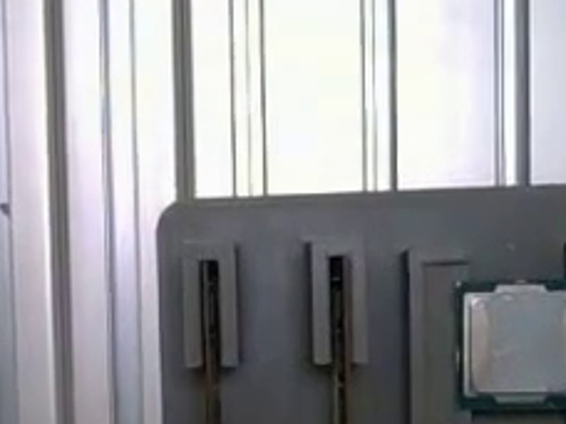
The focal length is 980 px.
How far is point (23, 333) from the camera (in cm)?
30.8
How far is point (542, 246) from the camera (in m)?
0.28
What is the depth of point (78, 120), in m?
0.30
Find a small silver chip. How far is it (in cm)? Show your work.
Location: (520, 326)
Edges: (522, 283), (522, 407)
Size in pixels = 407 - 283 = 124 px
True size ≈ 3.5 cm
Distance = focal length × true size / size in pixels = 980 × 3.5 / 124 = 27.7 cm
